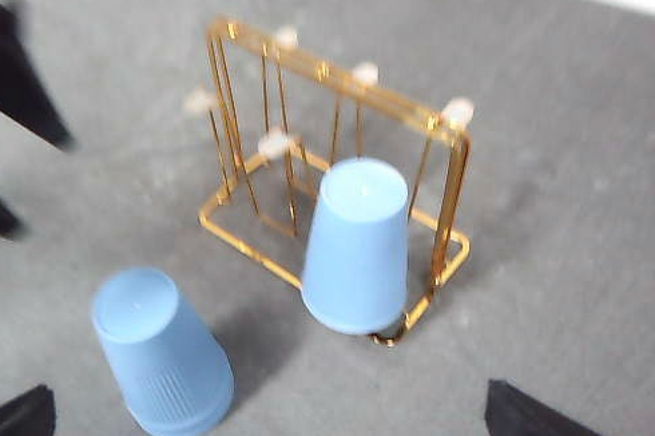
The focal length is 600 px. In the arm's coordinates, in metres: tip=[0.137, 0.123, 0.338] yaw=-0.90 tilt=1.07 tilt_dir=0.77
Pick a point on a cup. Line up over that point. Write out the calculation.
Cup: at (169, 363)
Spot straight below the gripper: below the image
Error right in the image ≈ -0.103 m
Error up in the image ≈ 0.139 m
Image right, in the arm's axes = (cos(yaw), sin(yaw)) = (cos(-0.90), sin(-0.90)) = (0.622, -0.783)
Image up, in the arm's axes = (-sin(yaw), cos(yaw)) = (0.783, 0.622)
Move = error right × image right + error up × image up = -0.103 × (0.622, -0.783) + 0.139 × (0.783, 0.622) = (0.045, 0.167) m
Goal = tip + move = (0.137, 0.123) + (0.045, 0.167) = (0.182, 0.290) m
Length of the move = √(0.045² + 0.167²) = 0.173 m
Lined up before the move (within 0.02 m)? 0.173 ≥ 0.02, so no
